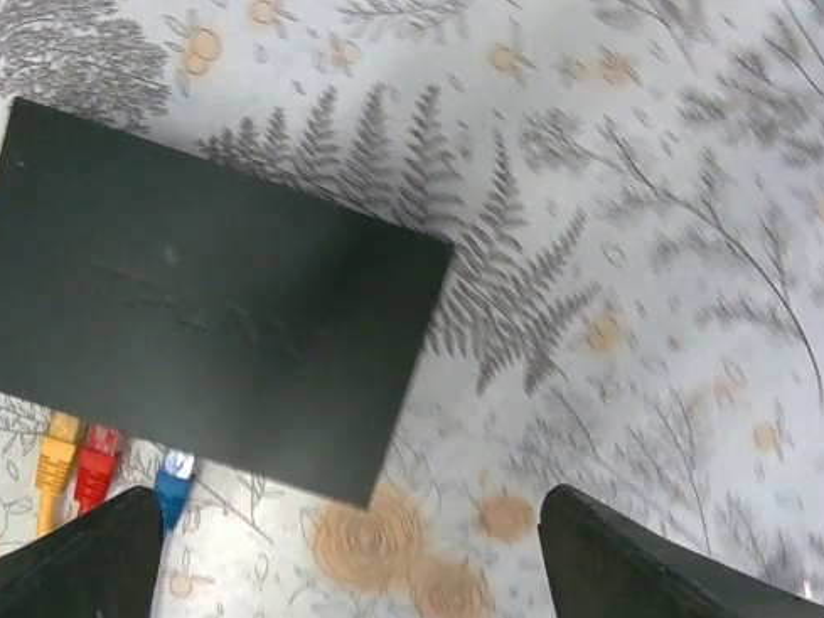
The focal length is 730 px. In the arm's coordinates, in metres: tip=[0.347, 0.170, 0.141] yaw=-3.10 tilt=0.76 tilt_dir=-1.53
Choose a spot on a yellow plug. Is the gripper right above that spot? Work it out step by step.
Yellow plug: at (66, 431)
Going straight down, the gripper lands at: (356, 426)
Offset right in the image ~ -0.107 m
Offset up in the image ~ -0.003 m
Image right, in the arm's axes = (cos(yaw), sin(yaw)) = (cos(-3.10), sin(-3.10)) = (-0.999, -0.042)
Image up, in the arm's axes = (-sin(yaw), cos(yaw)) = (0.042, -0.999)
Move = offset right * image right + offset up * image up = -0.107 * (-0.999, -0.042) + (-0.003) * (0.042, -0.999) = (0.107, 0.007) m
Goal = tip + move = (0.347, 0.170) + (0.107, 0.007) = (0.454, 0.177) m
Length of the move = sqrt(0.107**2 + 0.007**2) = 0.107 m
Lined up (within 0.02 m)? 0.107 >= 0.02, so no
